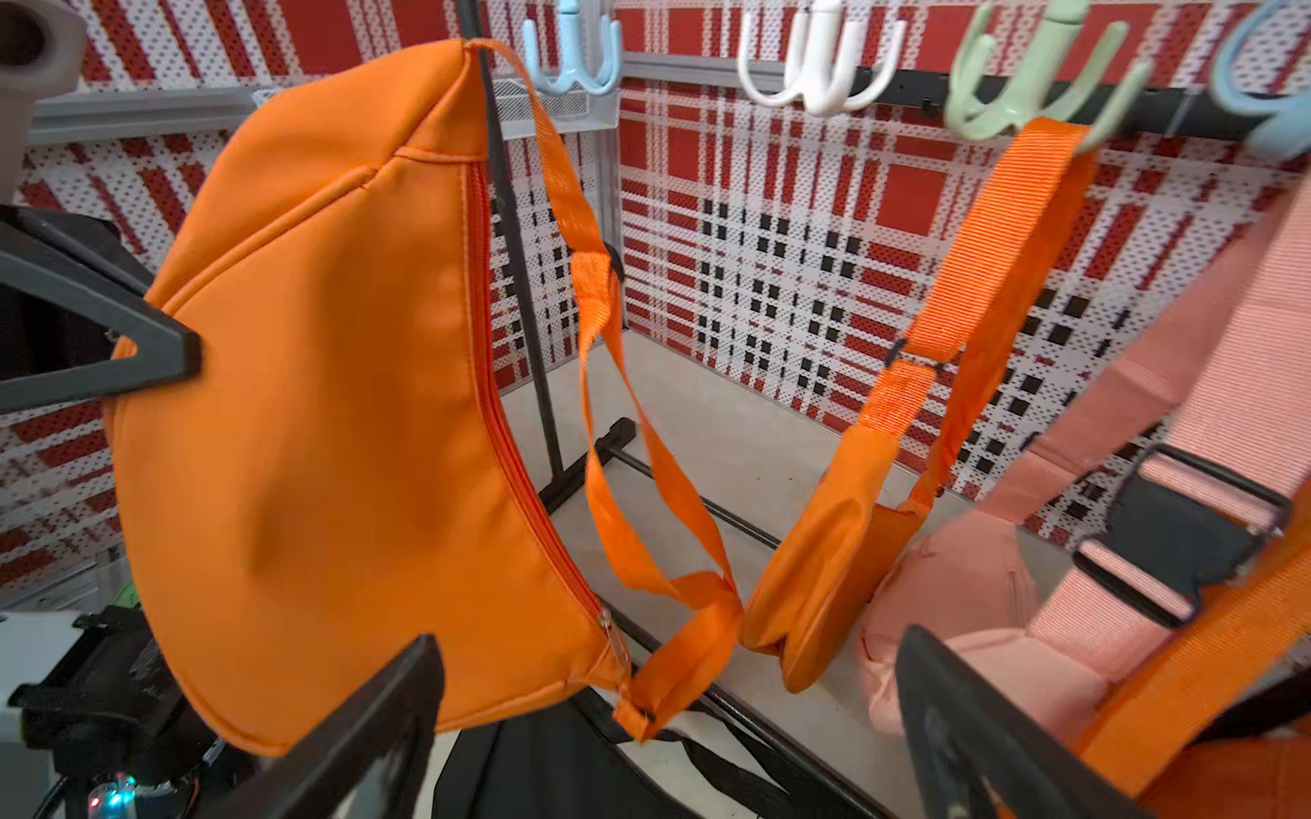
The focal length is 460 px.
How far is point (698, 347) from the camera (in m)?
0.934
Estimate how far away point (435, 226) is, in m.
0.174
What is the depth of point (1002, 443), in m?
0.621
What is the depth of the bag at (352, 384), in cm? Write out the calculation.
True size ~ 25.6 cm
Edge pixels: (243, 125), (494, 720)
Size in pixels = sqrt((494 - 243)**2 + (720 - 125)**2) = 646 px
Distance from the camera = focal length * true size / size in pixels = 460 * 25.6 / 646 = 18.2 cm
